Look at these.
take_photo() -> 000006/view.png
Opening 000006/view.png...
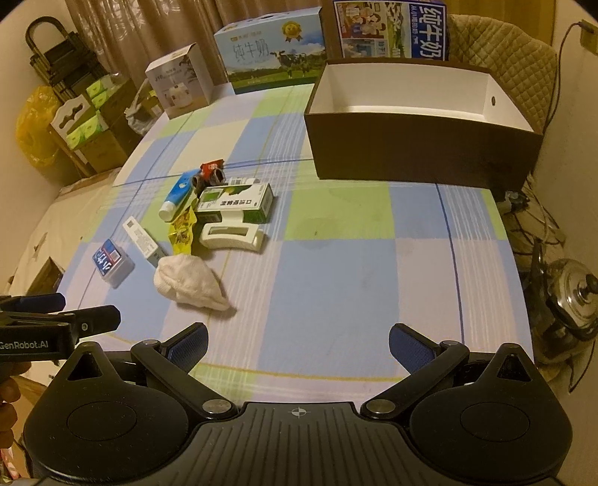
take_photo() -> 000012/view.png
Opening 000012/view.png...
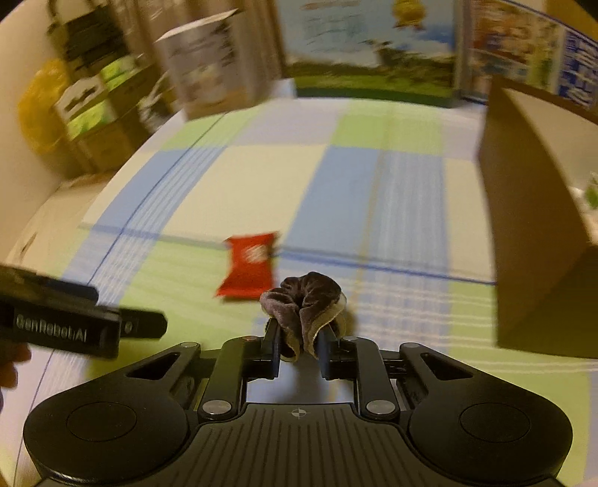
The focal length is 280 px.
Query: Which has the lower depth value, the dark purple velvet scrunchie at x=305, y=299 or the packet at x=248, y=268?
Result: the dark purple velvet scrunchie
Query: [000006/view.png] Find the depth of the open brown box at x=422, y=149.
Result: 13.1 in
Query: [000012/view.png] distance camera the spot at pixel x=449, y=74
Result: 12.6 in
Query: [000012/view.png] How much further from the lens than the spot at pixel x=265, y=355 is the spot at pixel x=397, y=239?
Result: 5.5 in
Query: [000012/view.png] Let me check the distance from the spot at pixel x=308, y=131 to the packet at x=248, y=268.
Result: 9.5 in
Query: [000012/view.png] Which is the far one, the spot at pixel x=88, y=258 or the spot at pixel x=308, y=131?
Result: the spot at pixel x=308, y=131
